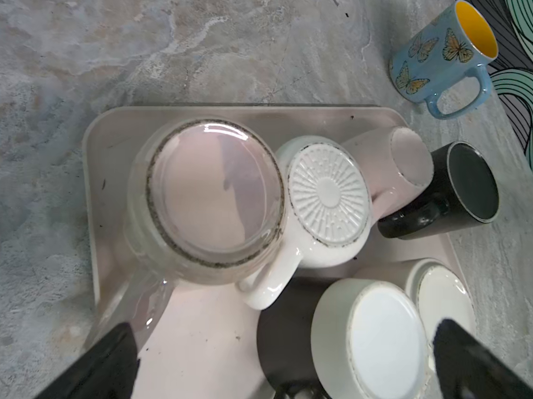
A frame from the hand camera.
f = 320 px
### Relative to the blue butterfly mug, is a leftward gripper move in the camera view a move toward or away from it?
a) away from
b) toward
a) away from

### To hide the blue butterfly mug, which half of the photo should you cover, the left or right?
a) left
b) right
b) right

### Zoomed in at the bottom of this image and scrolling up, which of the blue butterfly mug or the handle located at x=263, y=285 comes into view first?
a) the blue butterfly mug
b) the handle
b) the handle

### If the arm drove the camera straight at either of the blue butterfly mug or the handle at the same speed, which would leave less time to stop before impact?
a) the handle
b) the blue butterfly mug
a) the handle

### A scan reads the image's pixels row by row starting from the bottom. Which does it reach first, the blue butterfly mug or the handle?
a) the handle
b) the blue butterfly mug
a) the handle

